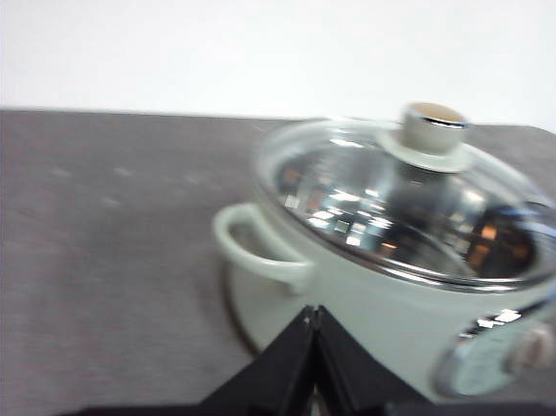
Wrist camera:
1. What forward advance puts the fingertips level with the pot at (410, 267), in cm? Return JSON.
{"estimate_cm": 10.3}
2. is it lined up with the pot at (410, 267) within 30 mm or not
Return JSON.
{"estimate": false}
